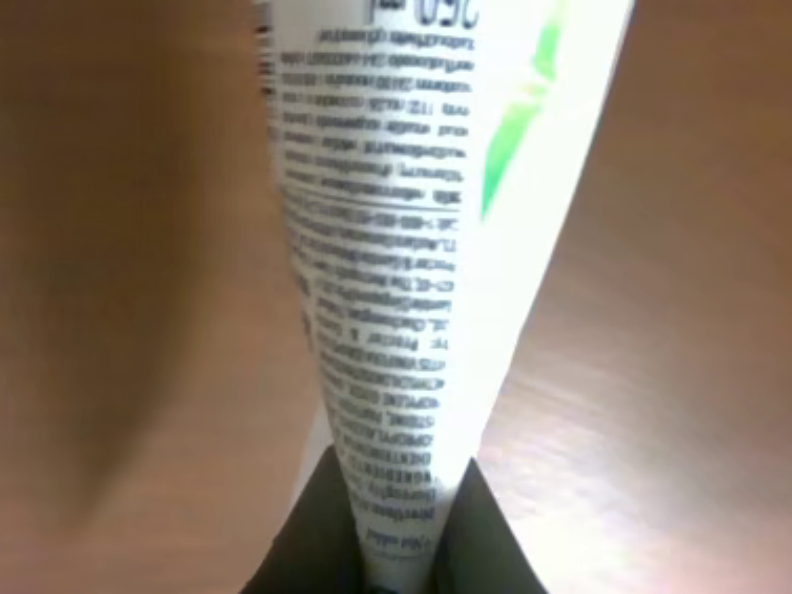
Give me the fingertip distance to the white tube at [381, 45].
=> The fingertips are 60 mm from the white tube at [381, 45].
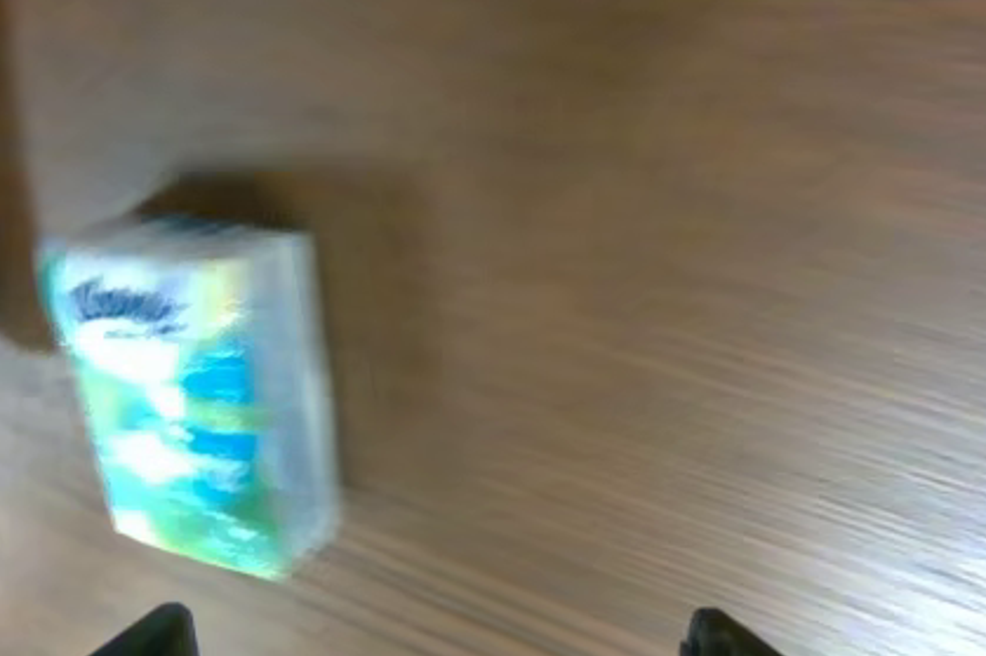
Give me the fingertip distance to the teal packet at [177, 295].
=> The fingertips are 84 mm from the teal packet at [177, 295].
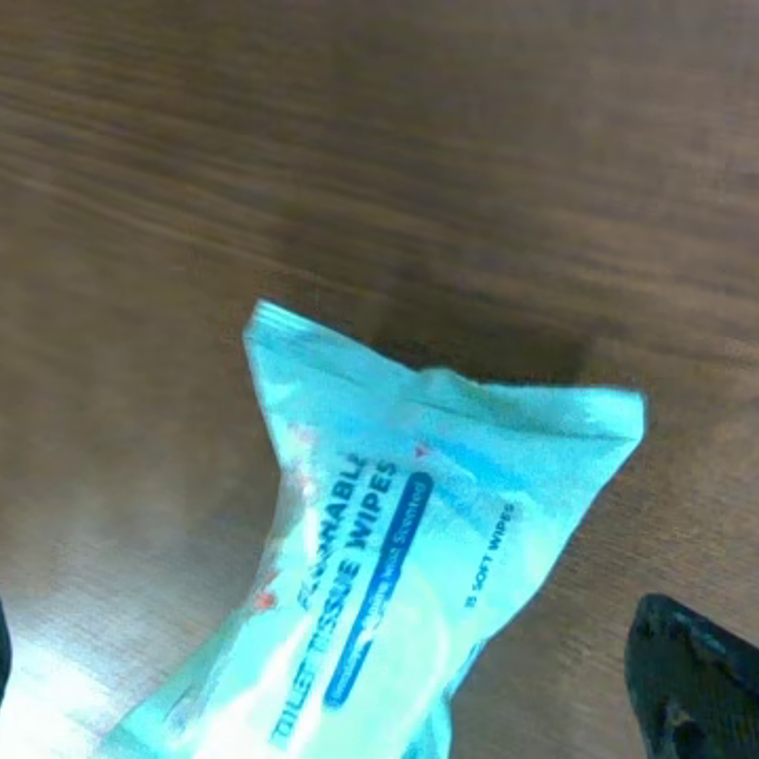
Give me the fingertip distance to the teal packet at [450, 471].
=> The fingertips are 49 mm from the teal packet at [450, 471].
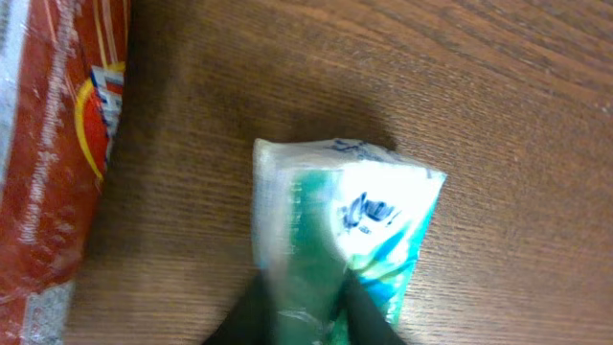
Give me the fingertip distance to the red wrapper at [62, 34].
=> The fingertips are 85 mm from the red wrapper at [62, 34].
